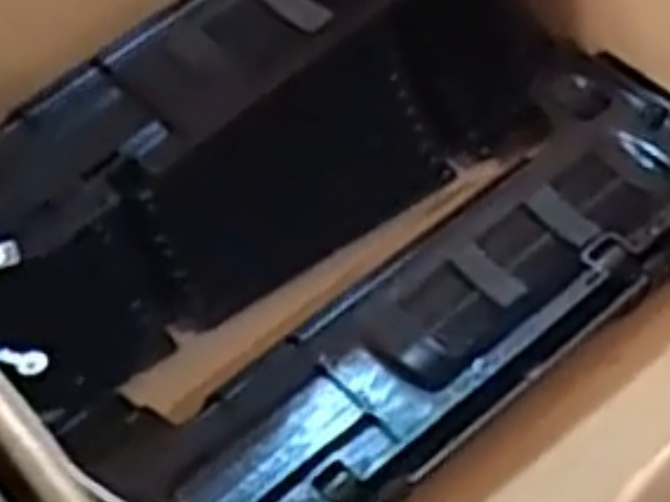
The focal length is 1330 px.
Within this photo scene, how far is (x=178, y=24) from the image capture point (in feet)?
2.92

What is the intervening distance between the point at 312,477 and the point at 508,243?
21.5 cm

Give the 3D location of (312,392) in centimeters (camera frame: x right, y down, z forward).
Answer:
(-1.4, 9.0, 85.6)

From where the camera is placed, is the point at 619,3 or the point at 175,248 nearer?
the point at 175,248

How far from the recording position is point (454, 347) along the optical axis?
2.827 feet

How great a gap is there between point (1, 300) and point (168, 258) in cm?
11.7

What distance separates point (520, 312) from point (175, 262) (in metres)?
0.23

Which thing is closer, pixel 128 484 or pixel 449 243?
pixel 128 484

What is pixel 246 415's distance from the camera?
85.3cm

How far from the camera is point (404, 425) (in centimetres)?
81.4

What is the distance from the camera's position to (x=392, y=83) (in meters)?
0.91

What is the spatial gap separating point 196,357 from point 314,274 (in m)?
0.10

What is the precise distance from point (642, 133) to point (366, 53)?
206mm

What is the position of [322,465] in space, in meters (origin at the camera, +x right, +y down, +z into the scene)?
(-0.007, 0.129, 0.808)

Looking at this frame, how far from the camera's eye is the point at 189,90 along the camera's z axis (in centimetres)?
86.2

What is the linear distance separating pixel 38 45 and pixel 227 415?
30.0 centimetres

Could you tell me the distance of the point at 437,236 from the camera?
923 millimetres

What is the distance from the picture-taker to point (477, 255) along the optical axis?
0.90m

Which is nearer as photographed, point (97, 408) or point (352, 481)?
point (352, 481)

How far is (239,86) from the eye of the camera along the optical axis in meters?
0.86

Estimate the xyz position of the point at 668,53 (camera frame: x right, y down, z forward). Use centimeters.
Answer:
(24.4, -14.5, 95.1)
